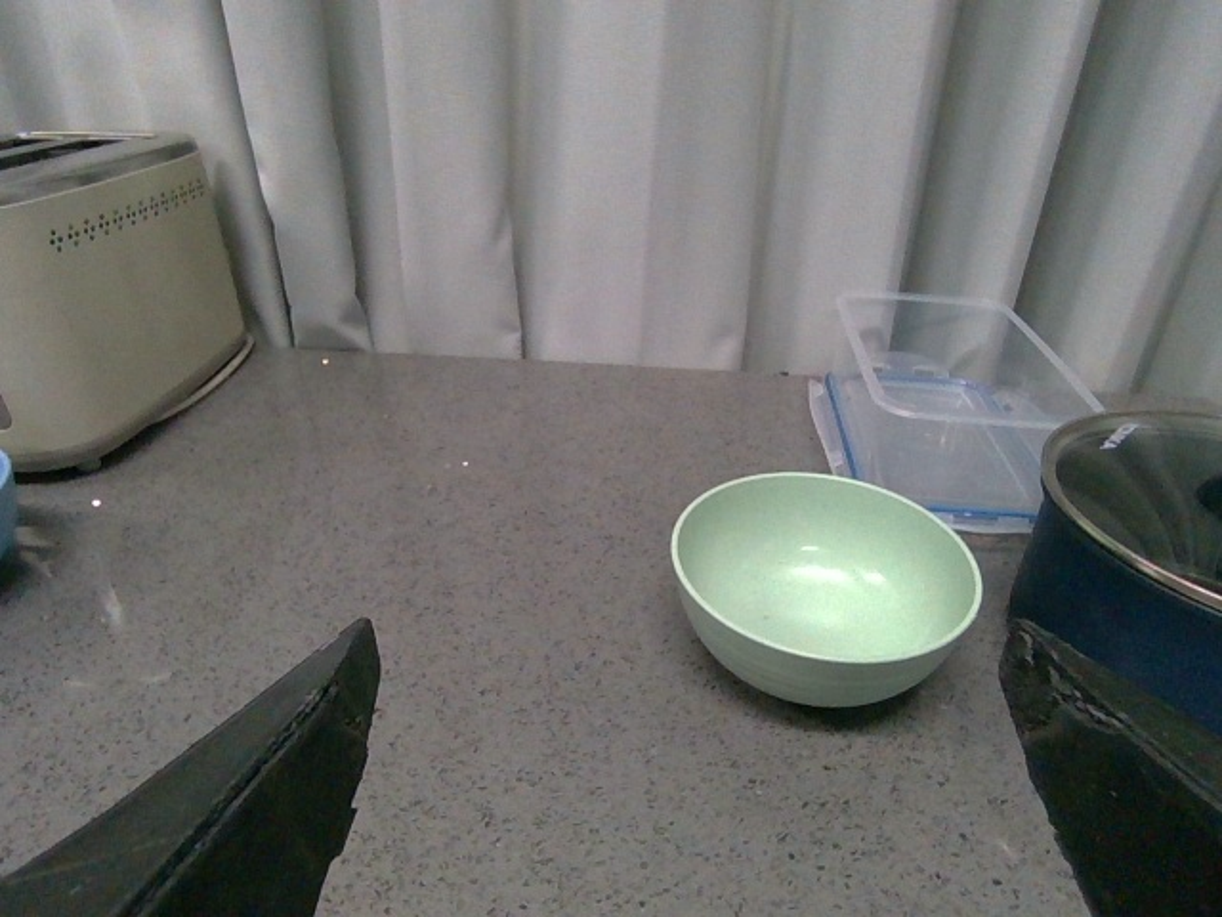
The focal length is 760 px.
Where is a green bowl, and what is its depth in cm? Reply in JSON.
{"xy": [825, 587], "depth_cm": 39.7}
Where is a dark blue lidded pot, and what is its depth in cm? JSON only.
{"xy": [1137, 554], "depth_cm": 28.9}
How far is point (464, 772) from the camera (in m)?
0.311
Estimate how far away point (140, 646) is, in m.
0.377
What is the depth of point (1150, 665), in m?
0.296
